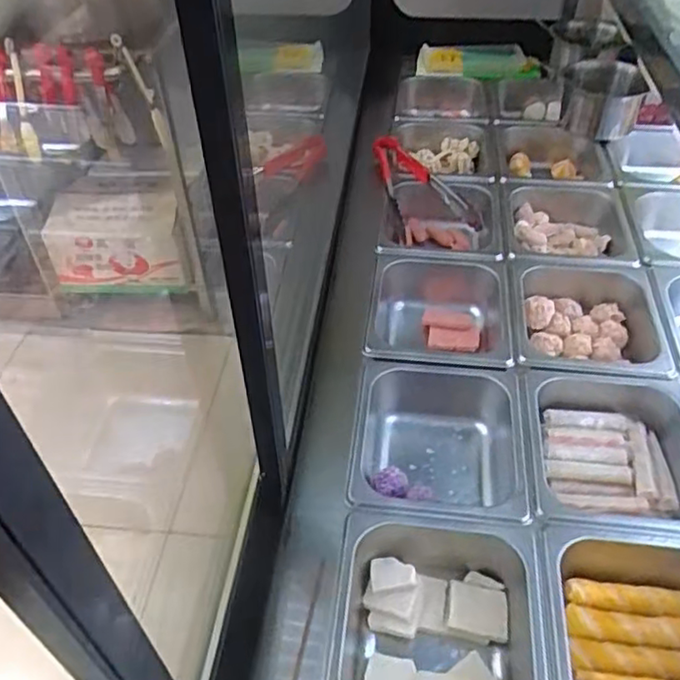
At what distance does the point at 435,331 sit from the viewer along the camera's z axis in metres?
0.800

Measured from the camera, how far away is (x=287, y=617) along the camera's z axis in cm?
52.0

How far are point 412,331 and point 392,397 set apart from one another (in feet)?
0.472

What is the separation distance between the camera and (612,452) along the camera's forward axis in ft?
2.081

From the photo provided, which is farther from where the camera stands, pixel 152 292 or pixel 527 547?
pixel 152 292

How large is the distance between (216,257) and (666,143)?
1175 mm

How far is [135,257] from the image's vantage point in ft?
5.496

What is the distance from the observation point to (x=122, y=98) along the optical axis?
4.760 ft

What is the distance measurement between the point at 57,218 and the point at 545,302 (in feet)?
4.431

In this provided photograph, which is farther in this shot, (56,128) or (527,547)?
(56,128)

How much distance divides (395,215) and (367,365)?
29.5 cm

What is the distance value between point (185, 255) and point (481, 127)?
35.19 inches

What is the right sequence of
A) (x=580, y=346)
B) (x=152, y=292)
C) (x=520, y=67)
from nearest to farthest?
(x=580, y=346)
(x=520, y=67)
(x=152, y=292)

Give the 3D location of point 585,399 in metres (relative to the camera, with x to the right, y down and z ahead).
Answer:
(0.255, 0.062, 0.676)

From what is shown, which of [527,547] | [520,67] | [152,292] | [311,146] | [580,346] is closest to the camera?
[527,547]

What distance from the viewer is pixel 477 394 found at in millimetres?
681

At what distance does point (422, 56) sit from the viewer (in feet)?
4.191

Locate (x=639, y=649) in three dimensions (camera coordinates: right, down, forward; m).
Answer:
(0.239, 0.247, 0.519)

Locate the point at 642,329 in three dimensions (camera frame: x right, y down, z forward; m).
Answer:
(0.361, -0.012, 0.774)

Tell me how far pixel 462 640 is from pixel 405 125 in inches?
33.15

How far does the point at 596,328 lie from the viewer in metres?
0.779

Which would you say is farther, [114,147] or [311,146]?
[114,147]

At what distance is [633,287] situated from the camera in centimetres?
78.9
